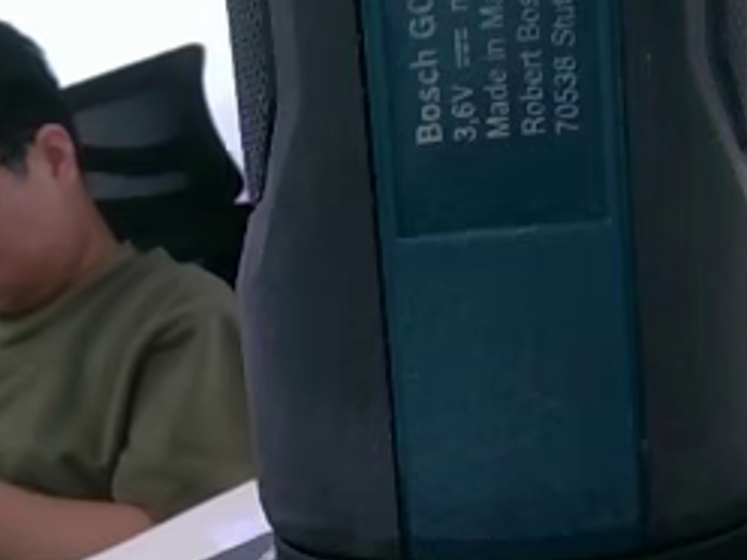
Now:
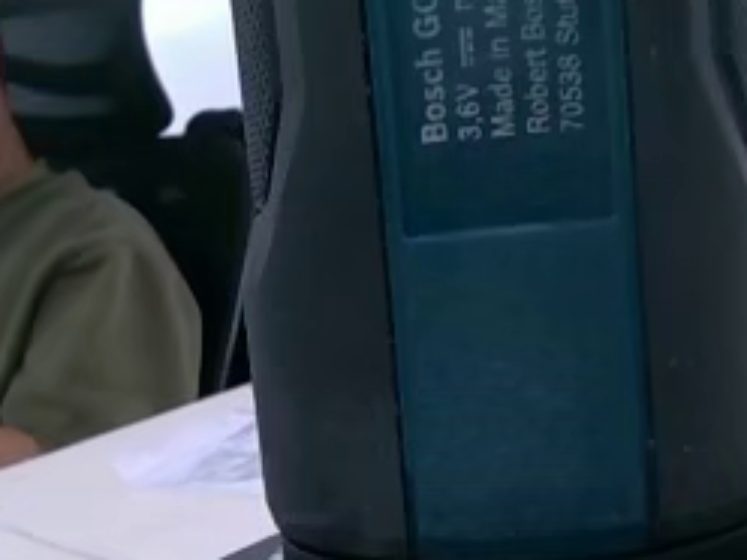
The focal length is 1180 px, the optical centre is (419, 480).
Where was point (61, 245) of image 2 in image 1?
[152, 322]
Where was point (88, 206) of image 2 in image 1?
[174, 281]
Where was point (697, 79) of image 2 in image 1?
on the gripper
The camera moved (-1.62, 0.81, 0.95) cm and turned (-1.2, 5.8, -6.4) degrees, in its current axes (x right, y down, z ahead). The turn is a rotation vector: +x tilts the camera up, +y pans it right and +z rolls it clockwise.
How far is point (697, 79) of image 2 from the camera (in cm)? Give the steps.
In image 1: it moves with the camera, so can't triangulate
Estimated depth ≈ 6.8 cm
